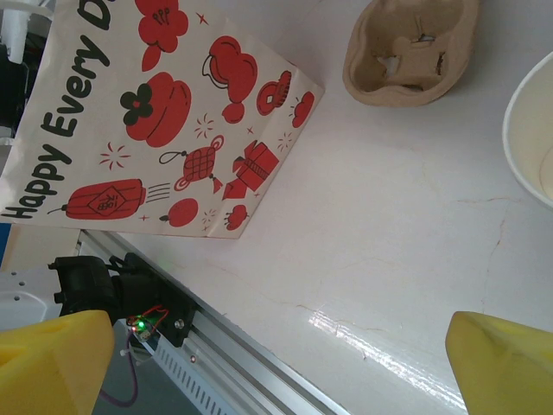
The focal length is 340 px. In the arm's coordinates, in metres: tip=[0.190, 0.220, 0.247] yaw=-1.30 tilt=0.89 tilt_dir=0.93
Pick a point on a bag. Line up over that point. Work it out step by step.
Bag: pixel (155, 111)
Going straight down, the gripper lands at: (453, 293)
Offset right in the image ≈ -0.158 m
Offset up in the image ≈ 0.136 m
Image right, in the arm's axes = (cos(yaw), sin(yaw)) = (cos(-1.30), sin(-1.30)) = (0.267, -0.964)
Image up, in the arm's axes = (-sin(yaw), cos(yaw)) = (0.964, 0.267)
Move = offset right * image right + offset up * image up = -0.158 * (0.267, -0.964) + 0.136 * (0.964, 0.267) = (0.089, 0.189) m
New position = tip + move = (0.190, 0.220) + (0.089, 0.189) = (0.279, 0.409) m
Distance to move = sqrt(0.089^2 + 0.189^2) = 0.209 m
Already lined up (within 0.02 m)? 0.209 >= 0.02, so no
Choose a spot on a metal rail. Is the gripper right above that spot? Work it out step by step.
Metal rail: pixel (216, 337)
Going straight down, the gripper lands at: (453, 293)
Offset right in the image ≈ -0.284 m
Offset up in the image ≈ -0.065 m
Image right, in the arm's axes = (cos(yaw), sin(yaw)) = (cos(-1.30), sin(-1.30)) = (0.267, -0.964)
Image up, in the arm's axes = (-sin(yaw), cos(yaw)) = (0.964, 0.267)
Move = offset right * image right + offset up * image up = -0.284 * (0.267, -0.964) + (-0.065) * (0.964, 0.267) = (-0.138, 0.256) m
New position = tip + move = (0.190, 0.220) + (-0.138, 0.256) = (0.052, 0.476) m
Distance to move = sqrt((-0.138)^2 + 0.256^2) = 0.291 m
Lined up (within 0.02 m)? 0.291 >= 0.02, so no
